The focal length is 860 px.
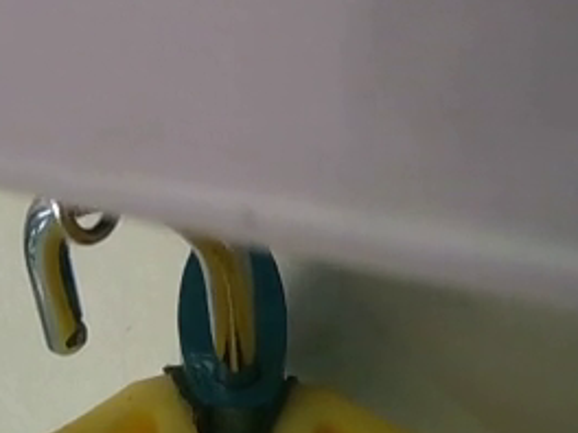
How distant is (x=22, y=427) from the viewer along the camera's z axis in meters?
0.144

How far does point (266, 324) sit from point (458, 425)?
0.089 ft

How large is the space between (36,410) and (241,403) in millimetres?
67

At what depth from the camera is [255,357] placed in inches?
3.56

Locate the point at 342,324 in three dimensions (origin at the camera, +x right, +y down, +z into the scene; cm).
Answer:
(0.7, 1.3, 11.0)

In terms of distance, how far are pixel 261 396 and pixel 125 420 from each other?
14mm

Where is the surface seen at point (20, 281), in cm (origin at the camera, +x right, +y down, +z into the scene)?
(-4.5, 1.1, 14.4)

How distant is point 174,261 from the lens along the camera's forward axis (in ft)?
0.409

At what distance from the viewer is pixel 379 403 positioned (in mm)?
108

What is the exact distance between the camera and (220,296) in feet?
0.290

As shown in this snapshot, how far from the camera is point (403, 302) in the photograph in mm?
105

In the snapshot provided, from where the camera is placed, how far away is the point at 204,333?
0.300 ft

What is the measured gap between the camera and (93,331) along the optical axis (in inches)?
5.29
